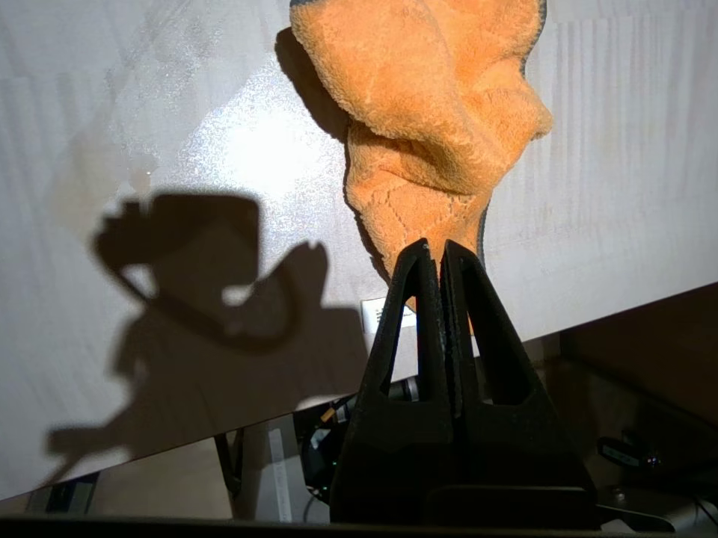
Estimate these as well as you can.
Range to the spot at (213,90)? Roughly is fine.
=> 10 inches.
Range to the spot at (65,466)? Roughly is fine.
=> 11 inches.
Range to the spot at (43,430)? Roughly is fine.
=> 10 inches.
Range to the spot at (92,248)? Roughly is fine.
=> 10 inches.
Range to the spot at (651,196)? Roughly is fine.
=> 14 inches.
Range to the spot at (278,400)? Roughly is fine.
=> 12 inches.
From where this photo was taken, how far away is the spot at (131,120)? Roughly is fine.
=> 10 inches.
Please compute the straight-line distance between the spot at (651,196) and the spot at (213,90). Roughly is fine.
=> 12 inches.
